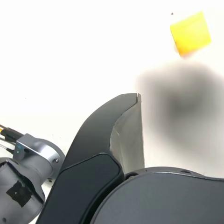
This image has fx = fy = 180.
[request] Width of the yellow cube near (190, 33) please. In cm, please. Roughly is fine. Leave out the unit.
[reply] 4
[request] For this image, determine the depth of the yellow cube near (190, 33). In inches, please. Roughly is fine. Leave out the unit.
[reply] 9
